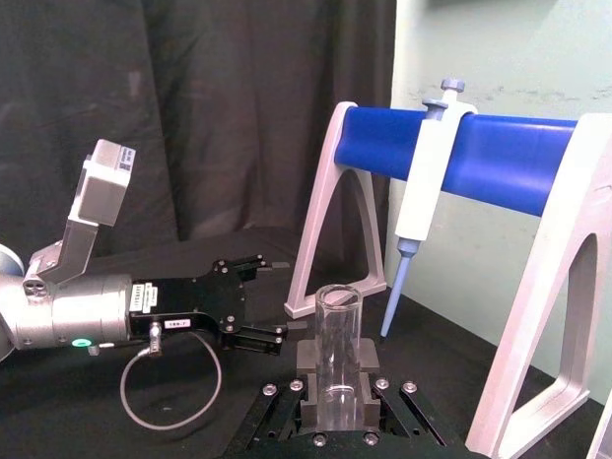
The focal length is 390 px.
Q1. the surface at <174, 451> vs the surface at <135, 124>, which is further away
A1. the surface at <135, 124>

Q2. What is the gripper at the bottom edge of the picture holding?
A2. A clear glass tube

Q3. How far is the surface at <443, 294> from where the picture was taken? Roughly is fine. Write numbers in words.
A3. eighty-six centimetres

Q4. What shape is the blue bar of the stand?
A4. It is a long, rounded bar, like part of a cylinder.

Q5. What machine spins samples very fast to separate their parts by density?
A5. A centrifuge

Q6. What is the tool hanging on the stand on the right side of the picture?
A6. A pipette

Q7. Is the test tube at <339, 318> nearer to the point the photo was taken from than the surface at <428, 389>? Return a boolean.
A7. true

